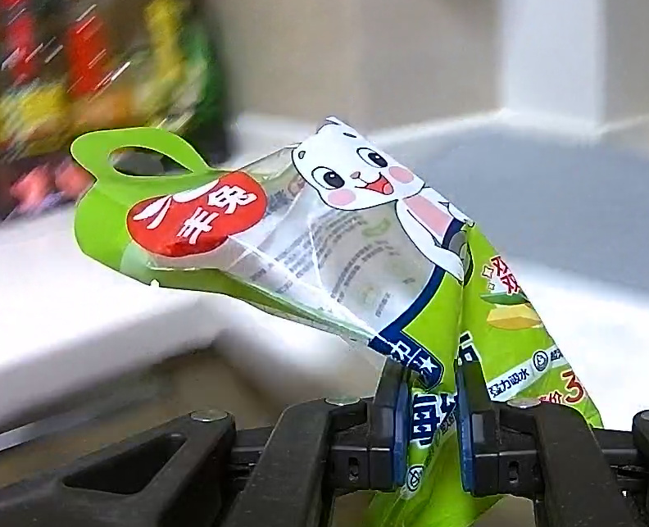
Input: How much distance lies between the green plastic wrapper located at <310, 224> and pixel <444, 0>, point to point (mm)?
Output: around 602 mm
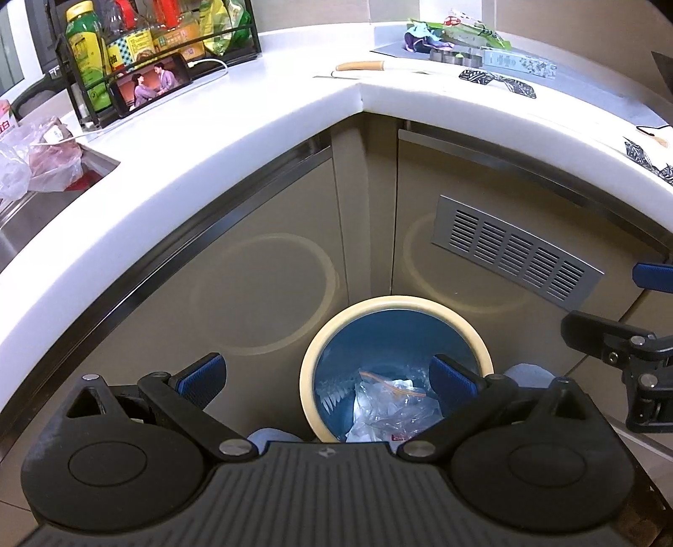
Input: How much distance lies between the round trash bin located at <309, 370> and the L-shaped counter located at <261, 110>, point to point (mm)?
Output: around 355 mm
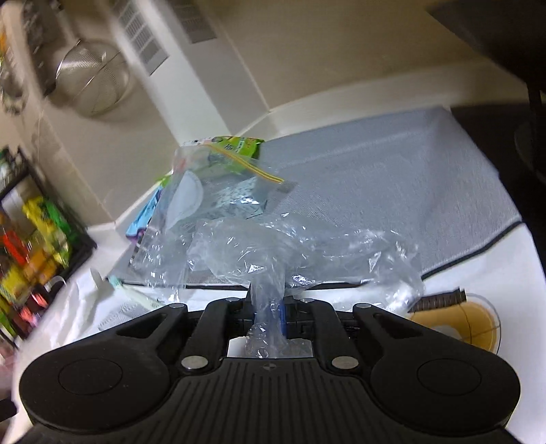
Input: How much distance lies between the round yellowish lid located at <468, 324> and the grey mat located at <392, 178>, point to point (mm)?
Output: around 154 mm
